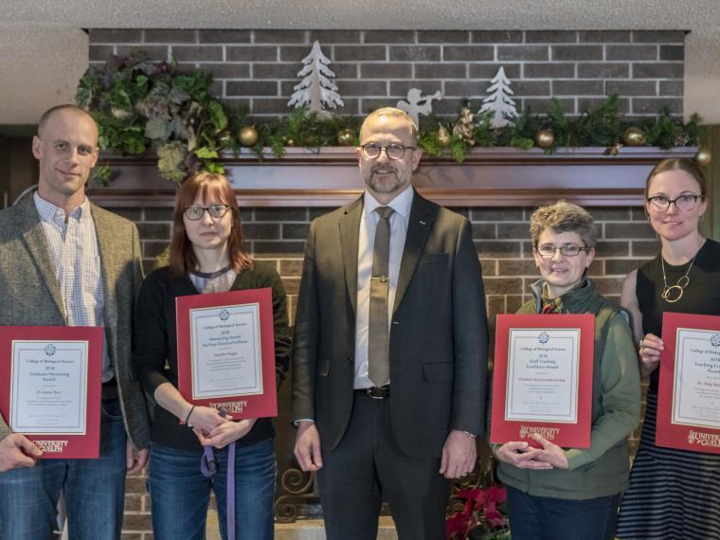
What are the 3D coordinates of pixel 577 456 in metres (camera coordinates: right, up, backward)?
(0.57, -0.49, -2.04)

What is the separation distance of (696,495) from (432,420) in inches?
29.9

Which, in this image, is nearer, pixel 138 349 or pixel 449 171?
pixel 138 349

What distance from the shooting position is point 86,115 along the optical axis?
7.99 feet

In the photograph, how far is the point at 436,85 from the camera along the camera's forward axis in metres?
3.54

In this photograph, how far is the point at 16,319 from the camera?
227 cm

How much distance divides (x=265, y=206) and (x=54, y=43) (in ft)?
4.65

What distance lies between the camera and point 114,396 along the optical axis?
2392mm

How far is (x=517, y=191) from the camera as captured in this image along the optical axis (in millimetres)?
3417

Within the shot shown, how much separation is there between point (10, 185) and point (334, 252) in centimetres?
629

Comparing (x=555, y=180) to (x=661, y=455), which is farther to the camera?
(x=555, y=180)

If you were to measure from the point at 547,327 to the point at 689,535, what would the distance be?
706mm

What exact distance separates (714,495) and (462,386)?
0.75 metres

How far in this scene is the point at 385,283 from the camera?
227cm

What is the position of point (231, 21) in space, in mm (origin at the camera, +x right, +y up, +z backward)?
(-566, 1097, -3435)

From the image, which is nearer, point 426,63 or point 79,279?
point 79,279

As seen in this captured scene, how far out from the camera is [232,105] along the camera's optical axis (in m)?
3.56

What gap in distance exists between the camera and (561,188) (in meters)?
3.41

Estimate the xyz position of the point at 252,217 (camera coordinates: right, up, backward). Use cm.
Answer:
(-49, 24, -355)

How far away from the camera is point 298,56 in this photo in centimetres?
356

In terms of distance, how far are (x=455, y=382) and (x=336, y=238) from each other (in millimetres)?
554
